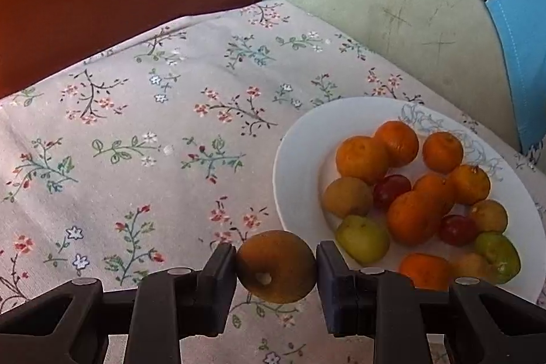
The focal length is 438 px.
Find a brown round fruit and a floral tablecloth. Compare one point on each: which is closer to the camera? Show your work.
Brown round fruit: pixel (276, 265), depth ≈ 13.4 cm
Floral tablecloth: pixel (56, 153), depth ≈ 25.0 cm
Comparison: 13.4 < 25.0
Answer: brown round fruit
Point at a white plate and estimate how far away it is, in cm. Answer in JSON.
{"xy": [296, 153], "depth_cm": 28.3}
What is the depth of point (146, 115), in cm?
29.4
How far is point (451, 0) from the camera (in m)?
0.345
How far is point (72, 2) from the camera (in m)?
0.285
